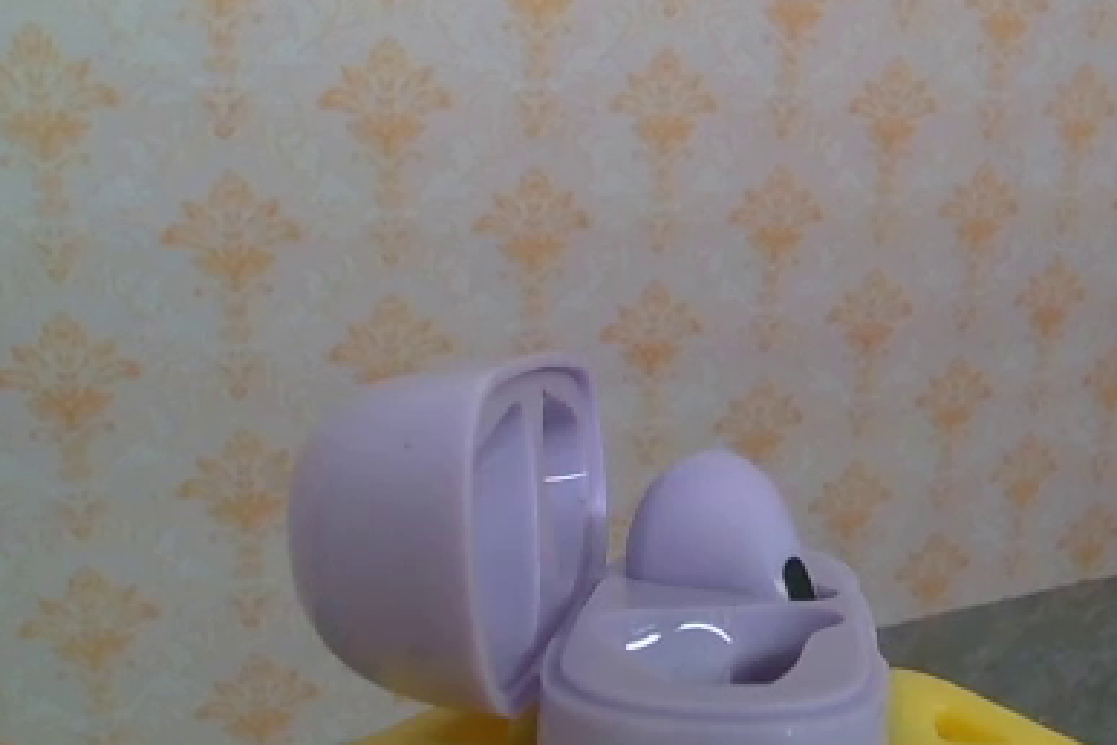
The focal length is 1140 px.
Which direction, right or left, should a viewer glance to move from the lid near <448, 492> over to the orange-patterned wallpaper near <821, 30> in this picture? right
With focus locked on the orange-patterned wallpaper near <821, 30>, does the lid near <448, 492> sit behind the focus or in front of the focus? in front of the focus
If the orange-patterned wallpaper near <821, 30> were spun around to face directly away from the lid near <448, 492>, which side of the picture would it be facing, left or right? right
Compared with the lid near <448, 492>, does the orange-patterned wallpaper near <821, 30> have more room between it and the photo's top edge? no
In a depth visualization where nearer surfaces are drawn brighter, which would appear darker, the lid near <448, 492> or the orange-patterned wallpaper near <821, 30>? the orange-patterned wallpaper
